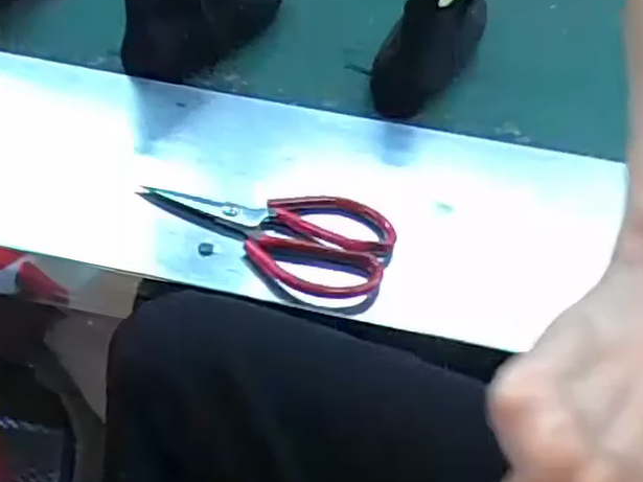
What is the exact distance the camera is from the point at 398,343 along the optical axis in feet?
1.614

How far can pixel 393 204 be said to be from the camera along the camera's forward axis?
2.235 ft

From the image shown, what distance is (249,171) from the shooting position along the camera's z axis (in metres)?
0.663

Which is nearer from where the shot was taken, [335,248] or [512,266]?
[335,248]

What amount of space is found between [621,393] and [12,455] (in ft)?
2.050

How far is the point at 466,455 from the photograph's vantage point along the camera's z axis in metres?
0.493

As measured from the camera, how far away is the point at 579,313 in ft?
0.681

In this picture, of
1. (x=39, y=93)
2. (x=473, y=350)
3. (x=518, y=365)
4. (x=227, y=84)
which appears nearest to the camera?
(x=518, y=365)

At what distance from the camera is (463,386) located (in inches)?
19.30

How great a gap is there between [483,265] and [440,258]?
42mm

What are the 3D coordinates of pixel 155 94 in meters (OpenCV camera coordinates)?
(-0.151, -0.133, 0.646)

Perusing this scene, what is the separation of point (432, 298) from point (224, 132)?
261mm

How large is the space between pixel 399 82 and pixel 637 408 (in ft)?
2.200

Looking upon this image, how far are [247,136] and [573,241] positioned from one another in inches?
12.70

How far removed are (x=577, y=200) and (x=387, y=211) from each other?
0.567 ft

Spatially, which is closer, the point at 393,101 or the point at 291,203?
the point at 291,203

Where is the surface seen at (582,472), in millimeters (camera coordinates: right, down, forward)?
(63, 56, 181)

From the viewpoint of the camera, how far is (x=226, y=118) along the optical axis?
645mm

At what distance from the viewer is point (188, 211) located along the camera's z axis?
559 millimetres

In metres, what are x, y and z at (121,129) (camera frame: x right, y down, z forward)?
(-0.182, -0.102, 0.646)

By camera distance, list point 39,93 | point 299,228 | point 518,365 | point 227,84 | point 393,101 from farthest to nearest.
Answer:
point 393,101, point 227,84, point 39,93, point 299,228, point 518,365

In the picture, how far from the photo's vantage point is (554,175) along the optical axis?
671mm

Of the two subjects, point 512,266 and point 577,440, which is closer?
point 577,440
